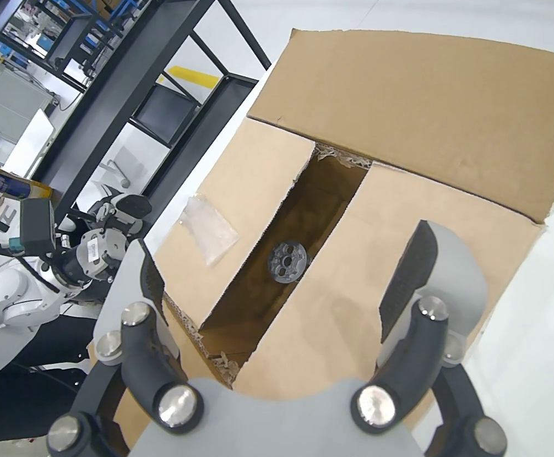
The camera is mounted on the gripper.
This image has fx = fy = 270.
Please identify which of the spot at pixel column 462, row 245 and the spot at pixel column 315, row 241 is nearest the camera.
The spot at pixel column 462, row 245

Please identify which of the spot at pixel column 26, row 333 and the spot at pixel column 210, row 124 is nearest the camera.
The spot at pixel column 26, row 333

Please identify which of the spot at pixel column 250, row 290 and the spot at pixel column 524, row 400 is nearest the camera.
The spot at pixel column 524, row 400

